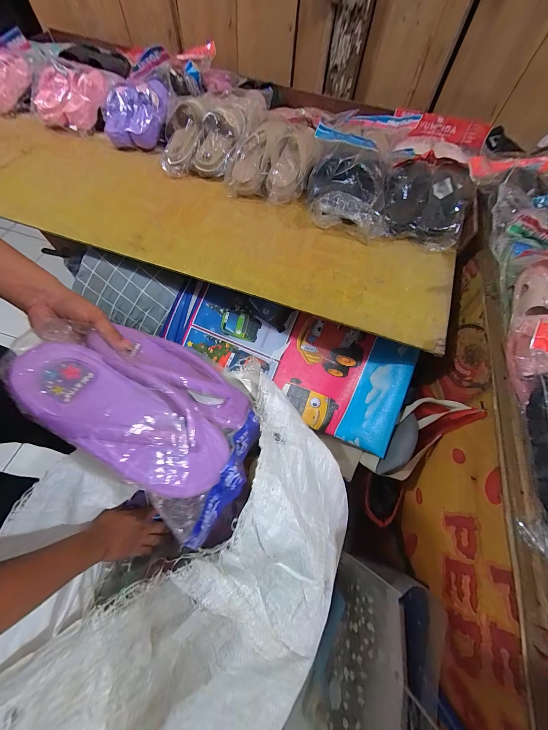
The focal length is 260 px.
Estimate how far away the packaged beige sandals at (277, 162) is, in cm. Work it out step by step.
Edges: (282, 109), (248, 198)
Real size: about 24.9 cm
Apparent size = sqrt((282 - 248)^2 + (198 - 109)^2) = 95 px
Depth = focal length * real size / apparent size = 260 * 24.9 / 95 = 68.1 cm
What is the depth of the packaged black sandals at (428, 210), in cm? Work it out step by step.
Edges: (383, 194), (475, 194)
Real size: about 22.4 cm
Apparent size = 475 - 383 = 92 px
Depth = focal length * real size / apparent size = 260 * 22.4 / 92 = 63.3 cm
